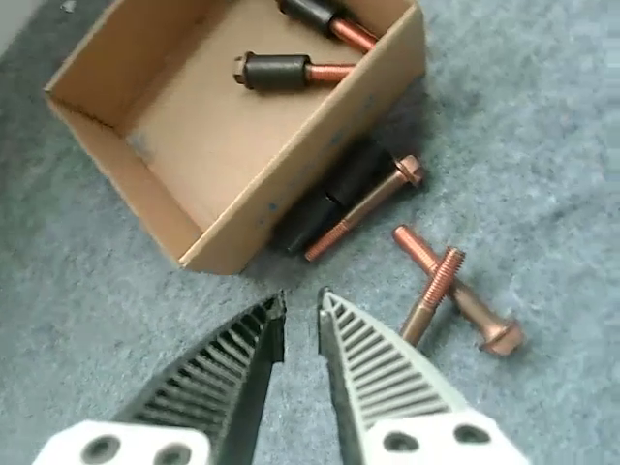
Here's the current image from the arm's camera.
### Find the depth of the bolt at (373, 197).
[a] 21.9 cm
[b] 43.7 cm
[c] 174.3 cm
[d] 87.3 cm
[a]

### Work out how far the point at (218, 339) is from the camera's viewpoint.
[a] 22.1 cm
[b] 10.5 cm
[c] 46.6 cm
[b]

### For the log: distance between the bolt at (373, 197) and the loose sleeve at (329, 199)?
2.2 cm

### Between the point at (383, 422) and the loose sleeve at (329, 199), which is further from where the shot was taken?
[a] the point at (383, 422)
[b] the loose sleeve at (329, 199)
[b]

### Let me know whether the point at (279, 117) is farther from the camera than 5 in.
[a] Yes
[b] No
[a]

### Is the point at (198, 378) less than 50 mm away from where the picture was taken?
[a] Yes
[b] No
[b]

